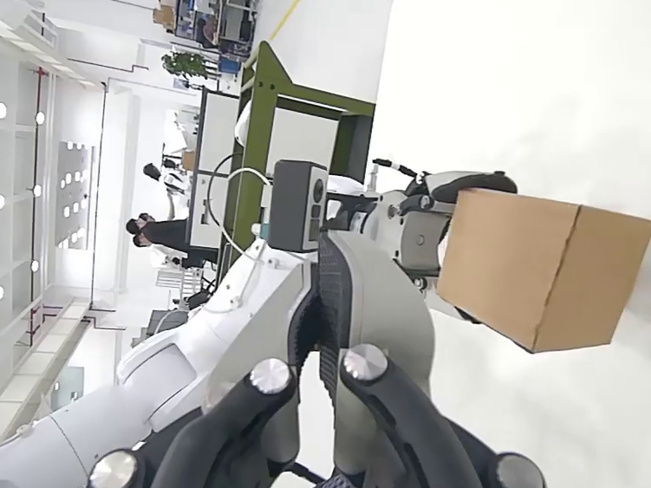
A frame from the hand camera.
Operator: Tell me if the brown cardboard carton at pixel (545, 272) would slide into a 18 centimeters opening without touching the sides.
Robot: yes
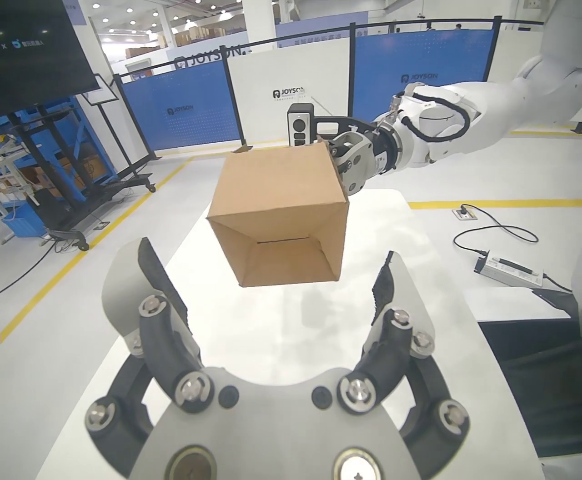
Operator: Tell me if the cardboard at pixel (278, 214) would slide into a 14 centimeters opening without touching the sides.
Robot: yes
